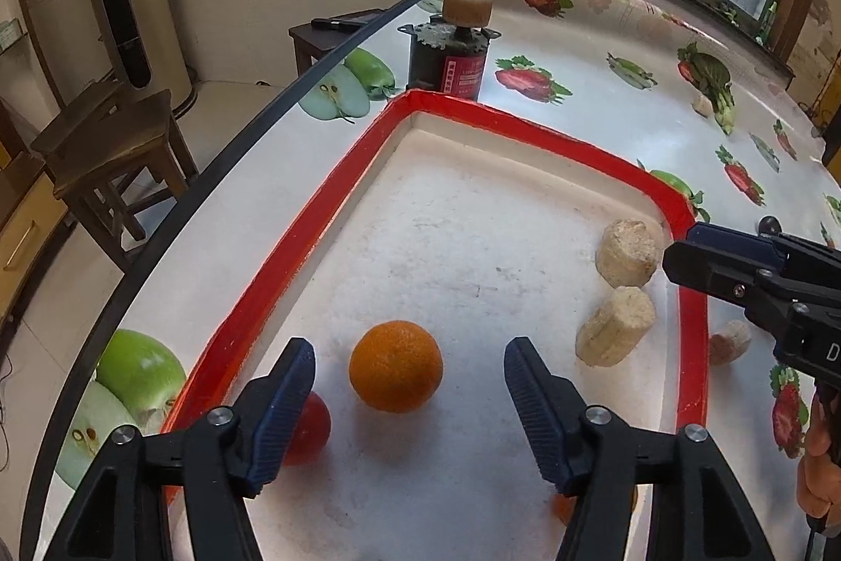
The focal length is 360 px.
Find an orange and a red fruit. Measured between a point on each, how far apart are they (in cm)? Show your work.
Orange: pixel (396, 365), depth ≈ 12.1 cm
Red fruit: pixel (310, 429), depth ≈ 11.4 cm
Gap in the image plane ≈ 3.9 cm
Depth gap = 12.1 − 11.4 = 0.7 cm
Total distance = √(gap in the image plane² + depth gap²) = √(3.9² + 0.7²) = 4.0 cm
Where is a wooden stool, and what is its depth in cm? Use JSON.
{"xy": [108, 159], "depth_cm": 62.3}
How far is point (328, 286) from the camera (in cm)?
16.8
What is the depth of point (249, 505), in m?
0.107
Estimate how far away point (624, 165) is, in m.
0.196
